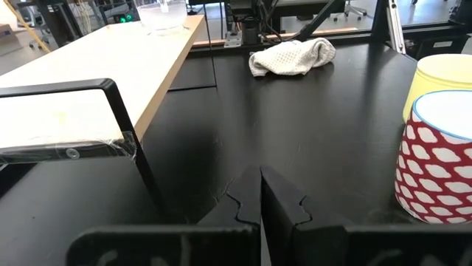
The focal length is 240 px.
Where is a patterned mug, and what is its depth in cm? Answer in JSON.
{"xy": [433, 174], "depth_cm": 19.5}
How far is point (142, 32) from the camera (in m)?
0.380
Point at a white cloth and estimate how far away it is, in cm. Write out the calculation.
Position in the image: (289, 59)
Endpoints: (249, 63), (335, 53)
Span in the image = sqrt((335 - 249)^2 + (63 - 53)^2) = 87 px
Physical span: about 20.2 cm
Depth = focal length * physical span / span in the image = 240 * 20.2 / 87 = 55.7 cm
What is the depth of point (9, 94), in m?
0.118
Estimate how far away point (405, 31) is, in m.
0.655
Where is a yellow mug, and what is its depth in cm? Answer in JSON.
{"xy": [438, 71], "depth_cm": 30.7}
